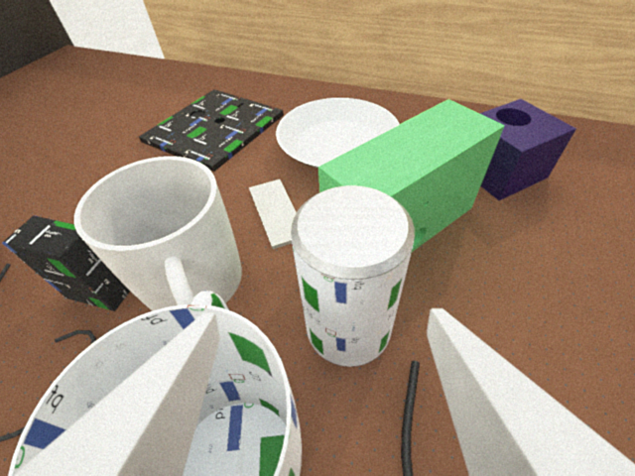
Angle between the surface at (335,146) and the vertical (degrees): 90
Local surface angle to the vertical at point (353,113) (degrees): 46
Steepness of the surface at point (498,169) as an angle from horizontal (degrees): 90
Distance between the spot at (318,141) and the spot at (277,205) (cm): 11.8
